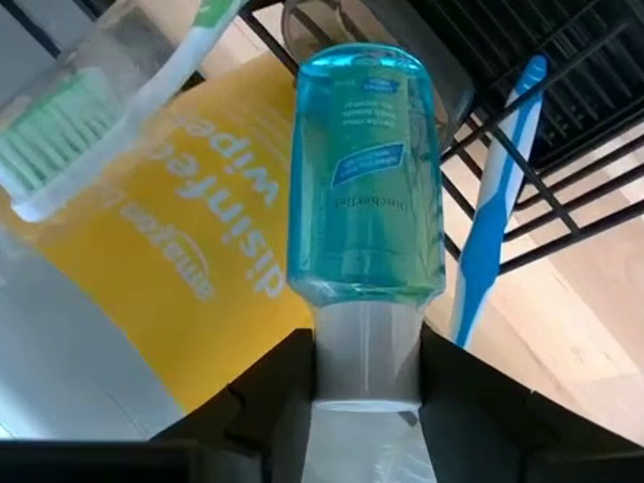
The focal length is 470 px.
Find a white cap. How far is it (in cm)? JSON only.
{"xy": [367, 330], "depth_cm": 9.2}
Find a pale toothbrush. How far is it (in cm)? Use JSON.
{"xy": [481, 256], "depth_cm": 14.4}
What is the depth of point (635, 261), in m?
0.224
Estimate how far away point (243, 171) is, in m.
0.145
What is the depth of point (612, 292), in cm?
23.9
